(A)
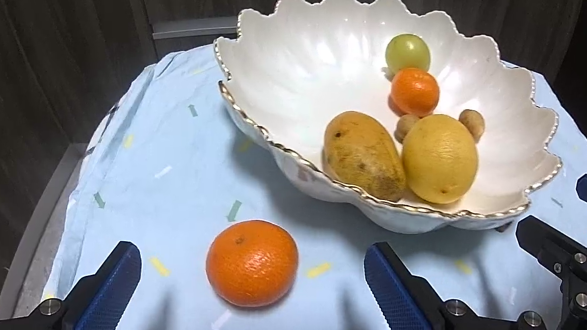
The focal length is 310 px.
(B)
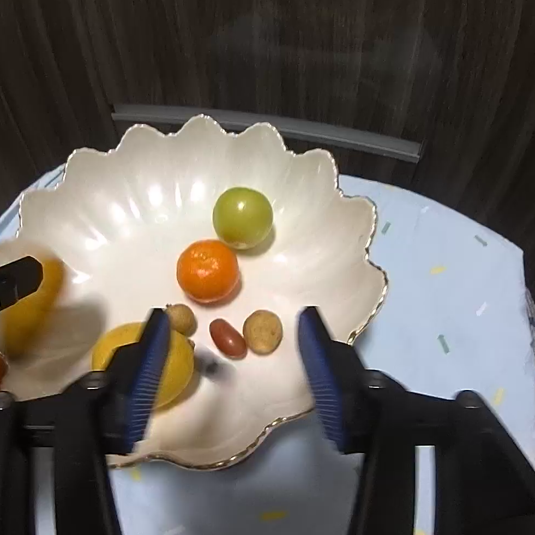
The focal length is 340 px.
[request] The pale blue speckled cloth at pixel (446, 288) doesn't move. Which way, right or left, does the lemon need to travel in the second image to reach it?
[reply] right
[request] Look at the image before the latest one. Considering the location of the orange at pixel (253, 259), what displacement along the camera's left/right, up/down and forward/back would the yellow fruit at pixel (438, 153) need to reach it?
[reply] left: 0.108 meters, down: 0.049 meters, back: 0.018 meters
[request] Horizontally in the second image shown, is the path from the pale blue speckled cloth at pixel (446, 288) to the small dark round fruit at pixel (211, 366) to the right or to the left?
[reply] left
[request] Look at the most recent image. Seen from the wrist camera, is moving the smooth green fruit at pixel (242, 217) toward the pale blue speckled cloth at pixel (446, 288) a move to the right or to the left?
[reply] right
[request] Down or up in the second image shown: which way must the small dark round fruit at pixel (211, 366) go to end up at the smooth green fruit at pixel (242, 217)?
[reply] up
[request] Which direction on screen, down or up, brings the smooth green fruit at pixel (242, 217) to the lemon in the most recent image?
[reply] down
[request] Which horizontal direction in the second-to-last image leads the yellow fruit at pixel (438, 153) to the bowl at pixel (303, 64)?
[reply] left
